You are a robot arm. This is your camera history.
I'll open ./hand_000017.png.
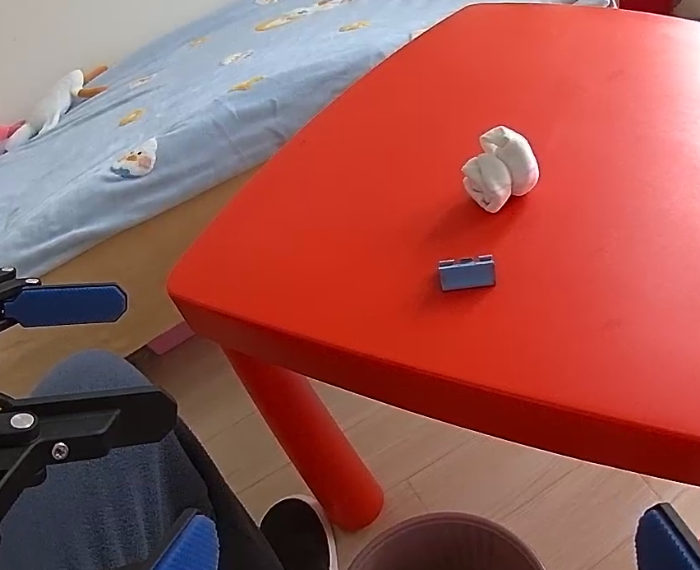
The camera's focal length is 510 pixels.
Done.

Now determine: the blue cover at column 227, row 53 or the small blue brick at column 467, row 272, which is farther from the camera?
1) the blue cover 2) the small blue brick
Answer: 1) the blue cover
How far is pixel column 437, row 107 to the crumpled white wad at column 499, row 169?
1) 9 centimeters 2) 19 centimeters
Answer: 2) 19 centimeters
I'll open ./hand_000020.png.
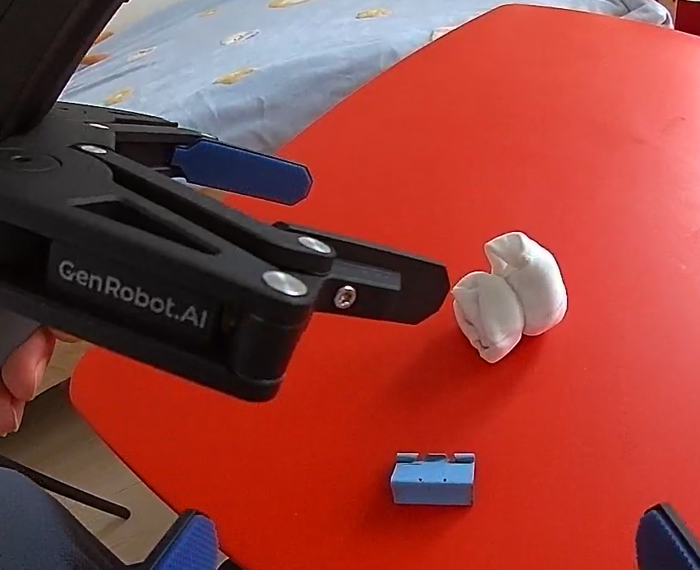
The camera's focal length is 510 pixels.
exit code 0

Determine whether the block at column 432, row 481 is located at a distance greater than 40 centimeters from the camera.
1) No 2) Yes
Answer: 1) No
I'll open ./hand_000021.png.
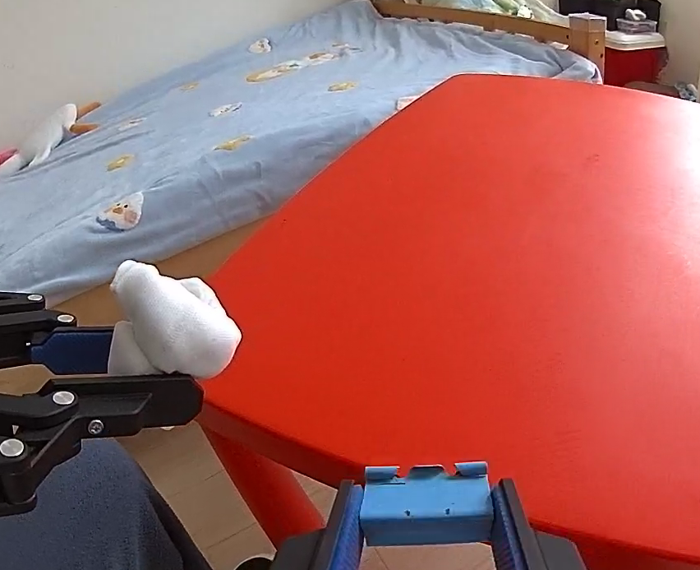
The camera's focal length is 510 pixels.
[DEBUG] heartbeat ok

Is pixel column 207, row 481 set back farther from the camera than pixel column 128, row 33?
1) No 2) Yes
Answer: 1) No
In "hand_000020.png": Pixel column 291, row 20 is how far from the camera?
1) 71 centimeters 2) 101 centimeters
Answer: 2) 101 centimeters
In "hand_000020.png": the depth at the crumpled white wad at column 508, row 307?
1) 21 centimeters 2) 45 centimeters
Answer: 1) 21 centimeters
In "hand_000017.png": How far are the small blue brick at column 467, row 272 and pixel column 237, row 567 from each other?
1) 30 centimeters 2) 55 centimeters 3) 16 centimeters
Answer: 1) 30 centimeters
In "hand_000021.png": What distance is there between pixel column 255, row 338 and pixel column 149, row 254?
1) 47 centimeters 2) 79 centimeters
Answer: 1) 47 centimeters
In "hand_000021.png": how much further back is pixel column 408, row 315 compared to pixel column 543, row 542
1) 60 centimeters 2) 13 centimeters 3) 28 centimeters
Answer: 3) 28 centimeters
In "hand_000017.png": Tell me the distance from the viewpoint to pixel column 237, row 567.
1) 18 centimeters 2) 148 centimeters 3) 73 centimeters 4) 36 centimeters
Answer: 4) 36 centimeters
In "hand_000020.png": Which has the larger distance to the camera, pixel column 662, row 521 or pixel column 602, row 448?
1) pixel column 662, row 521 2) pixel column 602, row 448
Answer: 2) pixel column 602, row 448
